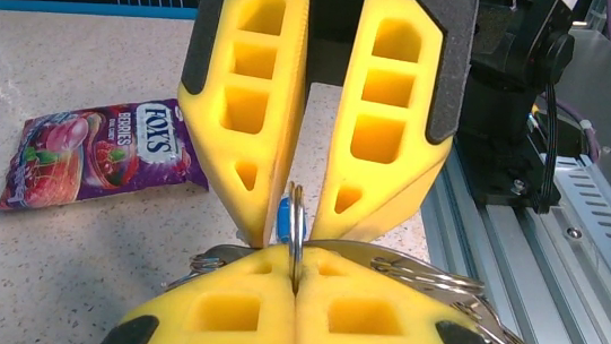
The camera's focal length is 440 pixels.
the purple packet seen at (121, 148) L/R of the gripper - Left
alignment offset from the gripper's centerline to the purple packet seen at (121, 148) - Left by 0.145 m, down by 0.120 m
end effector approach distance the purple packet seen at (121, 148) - 0.239 m
